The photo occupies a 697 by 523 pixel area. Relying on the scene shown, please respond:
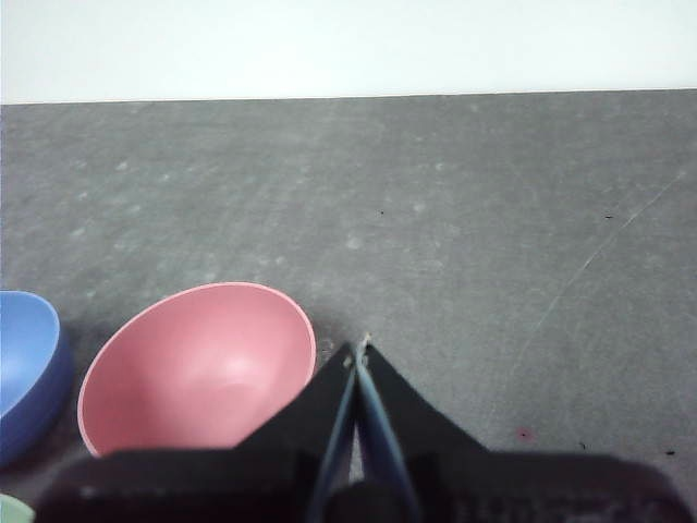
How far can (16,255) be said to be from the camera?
0.538 meters

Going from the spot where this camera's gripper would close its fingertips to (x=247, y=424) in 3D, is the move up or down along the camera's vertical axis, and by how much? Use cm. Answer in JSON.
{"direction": "down", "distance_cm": 9.2}

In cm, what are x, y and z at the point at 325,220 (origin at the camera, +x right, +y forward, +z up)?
(-3.5, 53.2, 4.3)

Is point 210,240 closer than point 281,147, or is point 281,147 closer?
point 210,240

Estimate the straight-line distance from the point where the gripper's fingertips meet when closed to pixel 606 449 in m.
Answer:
0.264

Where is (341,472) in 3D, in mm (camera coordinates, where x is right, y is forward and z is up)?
(-3, 102, -44)

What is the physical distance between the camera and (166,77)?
2.596 ft

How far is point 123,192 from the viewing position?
61.2 cm

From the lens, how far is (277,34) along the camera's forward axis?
71.8 centimetres

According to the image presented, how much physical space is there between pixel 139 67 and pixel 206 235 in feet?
1.381

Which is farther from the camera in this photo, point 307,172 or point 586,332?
point 307,172

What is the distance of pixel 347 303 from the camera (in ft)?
1.438

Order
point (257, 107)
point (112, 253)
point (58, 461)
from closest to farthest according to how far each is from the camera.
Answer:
point (58, 461)
point (112, 253)
point (257, 107)

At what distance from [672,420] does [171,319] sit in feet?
1.168

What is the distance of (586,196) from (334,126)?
1.124 feet

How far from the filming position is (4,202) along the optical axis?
0.623 metres

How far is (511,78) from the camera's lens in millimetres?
706

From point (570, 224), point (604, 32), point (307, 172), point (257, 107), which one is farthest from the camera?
point (257, 107)

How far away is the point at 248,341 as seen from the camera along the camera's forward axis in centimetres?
38.0

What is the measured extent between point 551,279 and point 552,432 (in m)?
0.147

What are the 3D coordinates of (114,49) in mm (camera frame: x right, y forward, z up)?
(-380, 773, 330)

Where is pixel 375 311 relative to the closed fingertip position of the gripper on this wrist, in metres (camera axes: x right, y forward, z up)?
(0.016, 0.294, -0.019)

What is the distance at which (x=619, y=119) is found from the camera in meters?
0.623

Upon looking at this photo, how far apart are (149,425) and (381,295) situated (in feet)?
0.688

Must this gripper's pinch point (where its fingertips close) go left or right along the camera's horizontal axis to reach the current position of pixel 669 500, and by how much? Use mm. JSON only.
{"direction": "right", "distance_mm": 34}

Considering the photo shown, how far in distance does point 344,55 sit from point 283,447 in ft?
2.375

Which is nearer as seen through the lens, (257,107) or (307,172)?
(307,172)
